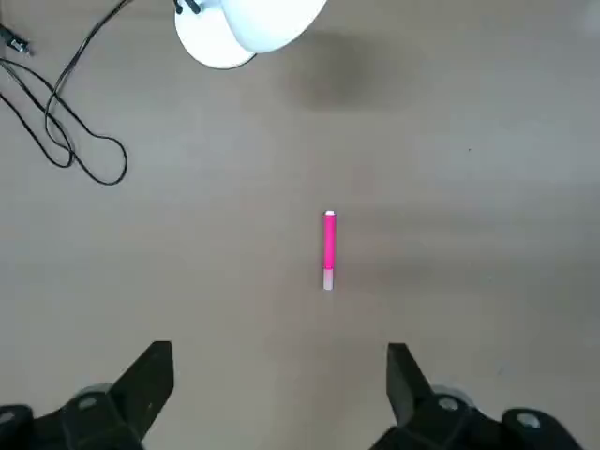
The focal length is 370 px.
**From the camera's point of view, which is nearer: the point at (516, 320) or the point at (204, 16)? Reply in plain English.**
The point at (204, 16).

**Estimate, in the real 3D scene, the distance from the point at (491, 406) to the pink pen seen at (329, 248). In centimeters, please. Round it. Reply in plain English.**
About 42 cm, straight-line.

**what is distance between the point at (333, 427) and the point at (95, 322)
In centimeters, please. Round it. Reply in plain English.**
Looks like 46 cm.

